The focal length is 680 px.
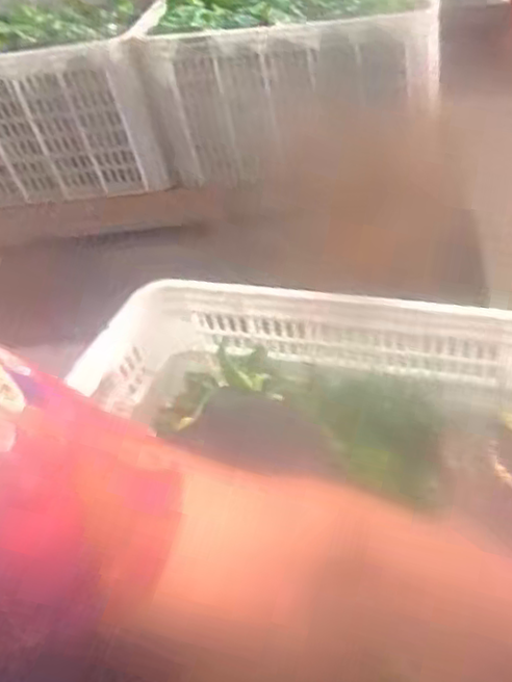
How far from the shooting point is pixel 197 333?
95.4 centimetres

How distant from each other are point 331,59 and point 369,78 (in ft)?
0.229

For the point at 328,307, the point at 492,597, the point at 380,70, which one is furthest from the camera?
the point at 380,70

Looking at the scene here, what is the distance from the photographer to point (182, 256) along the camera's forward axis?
1.368 m

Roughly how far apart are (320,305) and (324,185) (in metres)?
0.477

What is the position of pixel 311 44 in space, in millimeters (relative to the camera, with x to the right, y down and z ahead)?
(92, -485, 1109)

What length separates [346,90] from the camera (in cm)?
114.5

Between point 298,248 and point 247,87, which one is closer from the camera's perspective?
point 247,87

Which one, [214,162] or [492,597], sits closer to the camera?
[492,597]

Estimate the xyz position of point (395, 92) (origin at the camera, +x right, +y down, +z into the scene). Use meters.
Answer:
(0.237, -0.422, 1.129)

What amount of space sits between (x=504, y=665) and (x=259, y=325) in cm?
62.2

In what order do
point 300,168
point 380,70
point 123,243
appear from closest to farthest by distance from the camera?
point 380,70 < point 300,168 < point 123,243

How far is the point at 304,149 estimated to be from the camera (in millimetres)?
1224

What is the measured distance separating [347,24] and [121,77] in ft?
1.307

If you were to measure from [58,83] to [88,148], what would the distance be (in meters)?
0.114

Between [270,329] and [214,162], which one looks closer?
[270,329]

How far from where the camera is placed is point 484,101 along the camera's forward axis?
71.88 inches

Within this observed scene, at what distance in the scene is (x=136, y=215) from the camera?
1.352 metres

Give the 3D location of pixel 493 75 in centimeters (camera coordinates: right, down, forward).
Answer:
(66.3, -74.5, 182.6)

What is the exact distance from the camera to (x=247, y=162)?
1258 mm

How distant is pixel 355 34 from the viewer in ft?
3.564

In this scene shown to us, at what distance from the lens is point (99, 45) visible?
120.3cm

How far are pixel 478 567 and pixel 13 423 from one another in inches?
8.61
